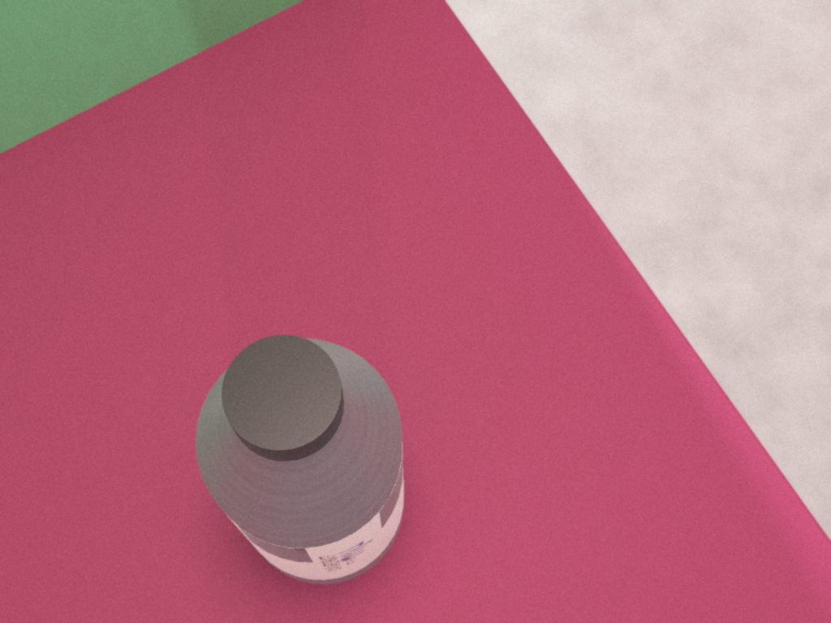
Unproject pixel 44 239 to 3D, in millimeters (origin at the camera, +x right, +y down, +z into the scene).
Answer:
(-152, -29, 482)

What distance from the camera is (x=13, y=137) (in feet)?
1.610

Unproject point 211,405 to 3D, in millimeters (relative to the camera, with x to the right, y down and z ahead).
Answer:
(-58, 27, 335)

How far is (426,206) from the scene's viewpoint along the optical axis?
48.8 cm

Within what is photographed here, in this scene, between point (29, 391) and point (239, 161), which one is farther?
point (239, 161)

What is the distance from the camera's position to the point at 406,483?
0.450 meters

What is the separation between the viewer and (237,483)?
0.322 metres

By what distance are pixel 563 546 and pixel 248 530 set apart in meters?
0.151

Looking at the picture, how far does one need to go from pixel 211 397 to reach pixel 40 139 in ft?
0.691

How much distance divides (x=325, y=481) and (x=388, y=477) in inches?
0.97

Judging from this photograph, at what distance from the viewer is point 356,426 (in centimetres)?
31.9

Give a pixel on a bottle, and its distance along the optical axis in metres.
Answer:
(305, 457), 0.302 metres

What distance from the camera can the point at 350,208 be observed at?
0.487 meters

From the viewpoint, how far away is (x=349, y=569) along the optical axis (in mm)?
410

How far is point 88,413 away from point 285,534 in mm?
159

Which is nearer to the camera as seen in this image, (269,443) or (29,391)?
(269,443)

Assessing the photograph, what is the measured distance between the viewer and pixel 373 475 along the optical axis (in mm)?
329

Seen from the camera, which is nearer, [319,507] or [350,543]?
[319,507]
